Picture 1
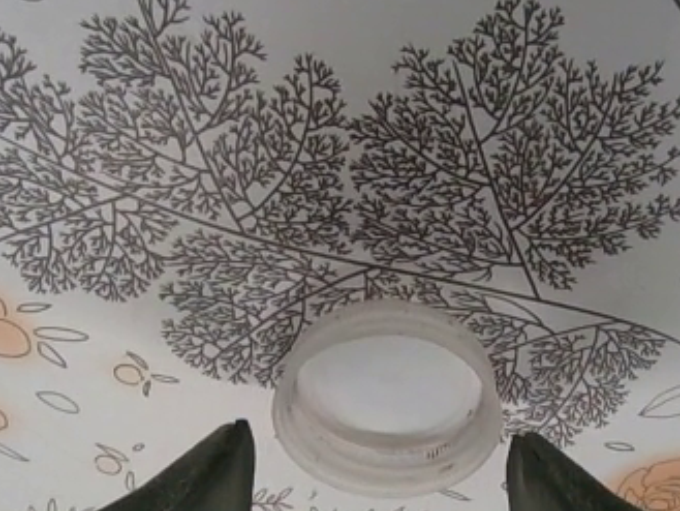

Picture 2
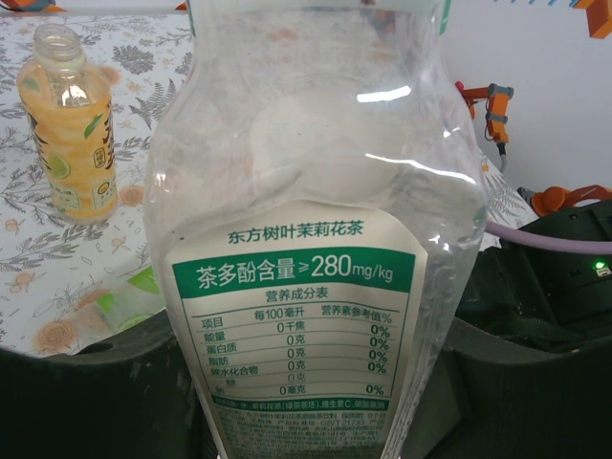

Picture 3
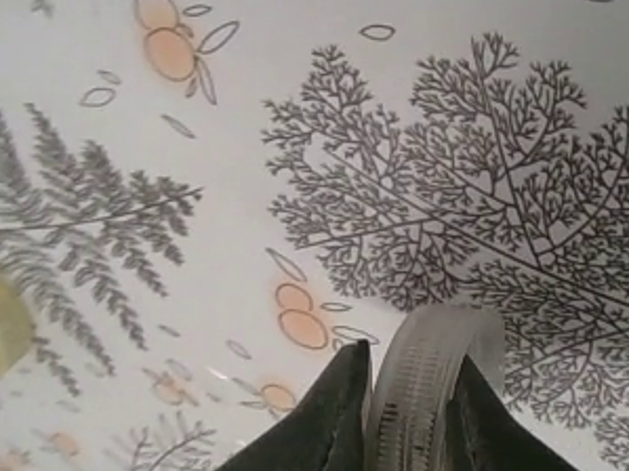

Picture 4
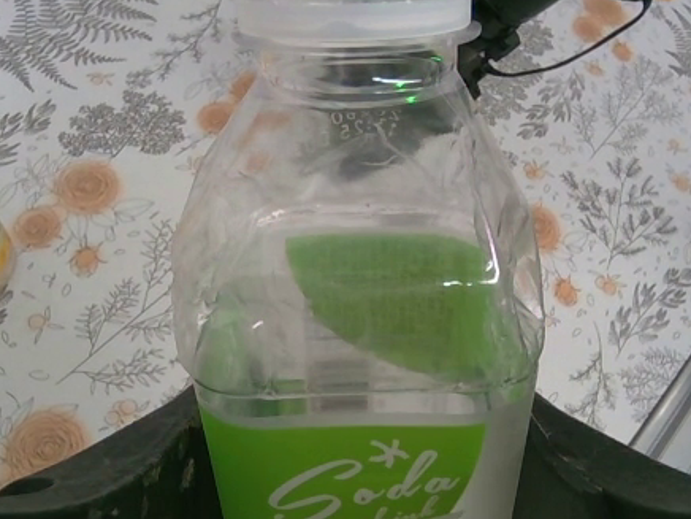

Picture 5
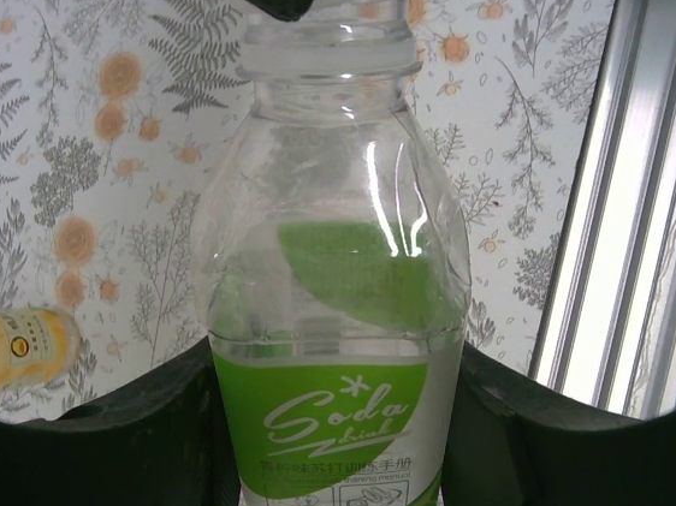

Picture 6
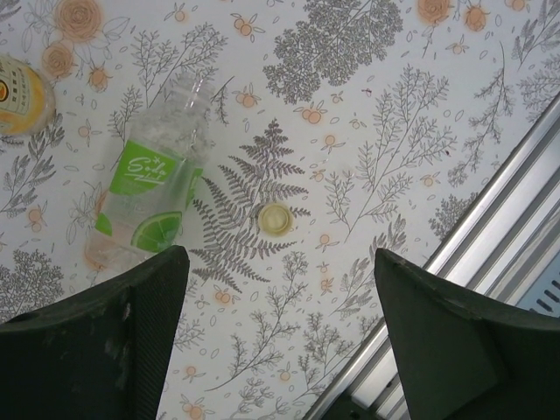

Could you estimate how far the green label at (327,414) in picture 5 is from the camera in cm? About 8.9 cm from the camera.
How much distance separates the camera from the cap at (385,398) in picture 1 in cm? It's roughly 15.7 cm from the lens.
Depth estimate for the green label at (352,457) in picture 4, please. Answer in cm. Roughly 8.6 cm from the viewpoint.
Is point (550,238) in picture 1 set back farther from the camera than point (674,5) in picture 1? yes
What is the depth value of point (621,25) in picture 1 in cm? 11.4 cm from the camera.
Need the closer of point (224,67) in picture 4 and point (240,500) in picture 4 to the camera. Point (240,500) in picture 4, it seems.
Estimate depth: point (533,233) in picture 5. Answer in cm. Estimated at 33.0 cm.
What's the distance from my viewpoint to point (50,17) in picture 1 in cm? Around 12.2 cm.
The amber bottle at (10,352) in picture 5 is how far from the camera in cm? Roughly 32.5 cm.
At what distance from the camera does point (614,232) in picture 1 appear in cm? Maybe 13.2 cm.
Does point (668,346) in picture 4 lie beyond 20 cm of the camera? yes
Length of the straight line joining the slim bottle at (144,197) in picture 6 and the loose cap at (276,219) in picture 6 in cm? It comes to 11.6 cm.
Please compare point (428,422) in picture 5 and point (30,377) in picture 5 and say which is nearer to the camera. That would be point (428,422) in picture 5.
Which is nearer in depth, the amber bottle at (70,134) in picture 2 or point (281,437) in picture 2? Should be point (281,437) in picture 2.
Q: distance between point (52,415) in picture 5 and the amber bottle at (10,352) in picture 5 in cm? Straight line: 10.3 cm.
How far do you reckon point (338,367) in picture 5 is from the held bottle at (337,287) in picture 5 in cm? Roughly 1.5 cm in a straight line.
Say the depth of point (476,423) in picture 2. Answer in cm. Depth: 6.1 cm.
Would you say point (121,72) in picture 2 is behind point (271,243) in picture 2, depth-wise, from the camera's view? yes
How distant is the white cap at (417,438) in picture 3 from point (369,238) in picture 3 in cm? Just about 4.2 cm.
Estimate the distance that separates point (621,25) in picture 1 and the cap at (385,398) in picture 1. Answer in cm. Roughly 8.0 cm in a straight line.
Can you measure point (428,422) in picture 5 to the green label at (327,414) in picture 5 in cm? Roughly 2.1 cm in a straight line.
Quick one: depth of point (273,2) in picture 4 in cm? 8.2 cm, roughly.
